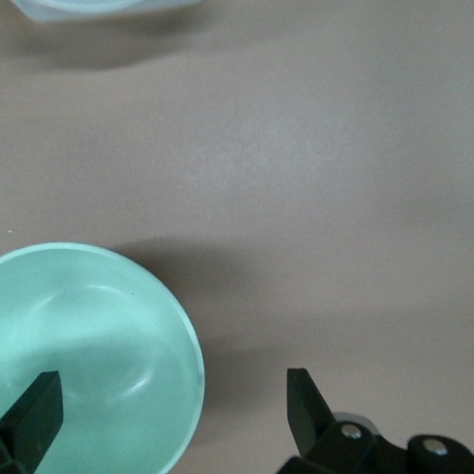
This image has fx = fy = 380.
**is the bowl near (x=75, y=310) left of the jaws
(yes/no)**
Yes

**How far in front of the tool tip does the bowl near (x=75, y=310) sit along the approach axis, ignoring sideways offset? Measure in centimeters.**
6.4 centimeters

